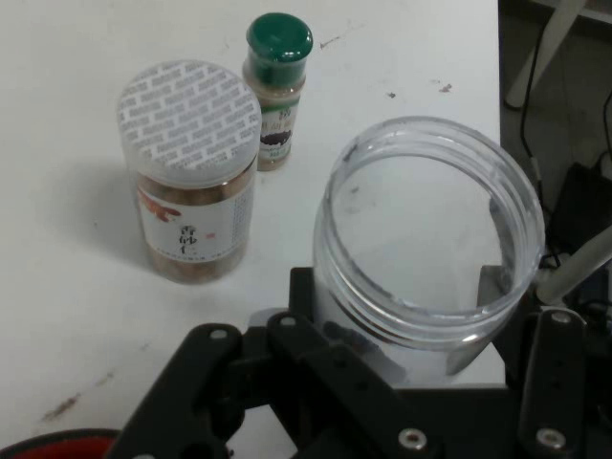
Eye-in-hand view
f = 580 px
depth from camera for point x=141, y=120
Measure in cm. 25.3
What's the length of the vector from point x=141, y=120 to point x=545, y=172 in cm? 102.8
What distance separates point x=571, y=36 from the camera in cm? 133.9
what depth is point x=545, y=172 at
Measure in cm. 112.9
Point x=553, y=429 and point x=569, y=186: distance in cm? 110.9
What's the distance to point x=556, y=419 from the camera position in cm? 10.0
what depth is point x=564, y=402 at
Measure in cm. 10.5
Quick one: depth of point x=569, y=186 in cm? 110.2
